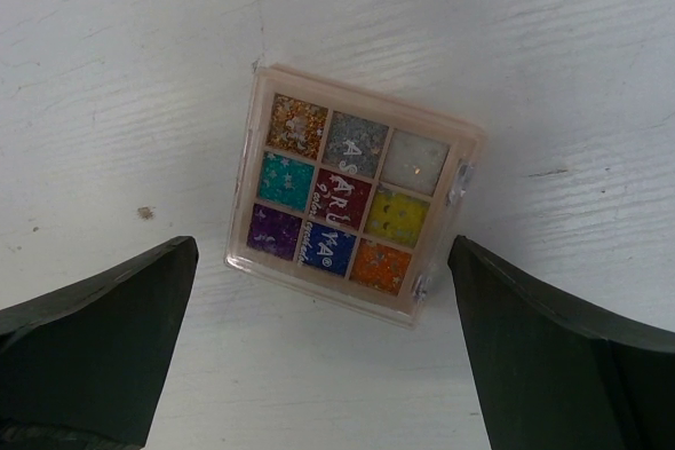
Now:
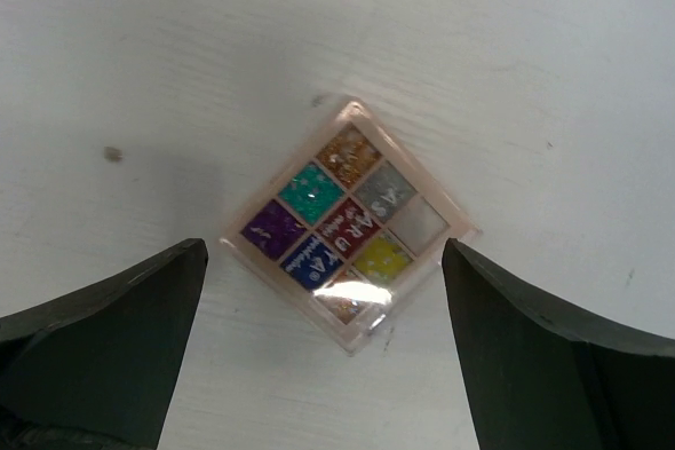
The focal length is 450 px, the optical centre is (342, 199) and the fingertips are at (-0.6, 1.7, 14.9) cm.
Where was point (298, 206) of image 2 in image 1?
[282, 200]
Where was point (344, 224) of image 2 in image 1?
[325, 199]
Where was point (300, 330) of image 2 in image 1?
[352, 320]
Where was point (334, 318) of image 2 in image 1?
[381, 295]
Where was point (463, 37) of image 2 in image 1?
out of view
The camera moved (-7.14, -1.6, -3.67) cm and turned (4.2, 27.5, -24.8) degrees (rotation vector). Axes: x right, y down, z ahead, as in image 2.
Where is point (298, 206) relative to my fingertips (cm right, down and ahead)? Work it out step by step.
In image 1: (282, 200)
Lens distortion: small
Corrected for the turn = (282, 200) rotated by (-4.2, -27.5, 24.8) degrees = (33, 152)
Disparity in x = 33 - 298 = -265 px
Pixels from centre = 33 - 342 = -309 px
Depth = (focal length * move right - pixels from centre * move ahead) / disparity = (450 * (-7.14) - (-309) * (-3.67)) / (-265) = (-3213 - 1134.03) / (-265) = -4347.03 / (-265) = 16.4 cm
Right of the camera = (x - centre x) * depth / focal length = (298 - 342) * 16.4 / 450 = -1.6 cm
Down from the camera = (y - centre y) * depth / focal length = (206 - 199) * 16.4 / 450 = 0.3 cm
From the fingertips = (right, down, depth) - fingertips = (-1.6, 0.3, 16.4) - (-0.6, 1.7, 14.9) = (-1.0, -1.4, 1.5) cm
Between the fingers? no
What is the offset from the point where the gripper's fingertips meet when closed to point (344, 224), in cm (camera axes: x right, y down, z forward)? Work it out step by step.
In image 1: (325, 199)
Lens distortion: small
Corrected for the turn = (325, 199) rotated by (-4.2, -27.5, 24.8) degrees = (87, 174)
Disparity in x = 87 - 344 = -257 px
Pixels from centre = 87 - 342 = -255 px
Depth = (focal length * move right - pixels from centre * move ahead) / disparity = (450 * (-7.14) - (-255) * (-3.67)) / (-257) = (-3213 - 935.85) / (-257) = -4148.85 / (-257) = 16.1 cm
Right of the camera = (x - centre x) * depth / focal length = (344 - 342) * 16.1 / 450 = 0.1 cm
Down from the camera = (y - centre y) * depth / focal length = (224 - 199) * 16.1 / 450 = 0.9 cm
From the fingertips = (right, down, depth) - fingertips = (0.1, 0.9, 16.1) - (-0.6, 1.7, 14.9) = (0.7, -0.8, 1.2) cm
Between the fingers? maybe
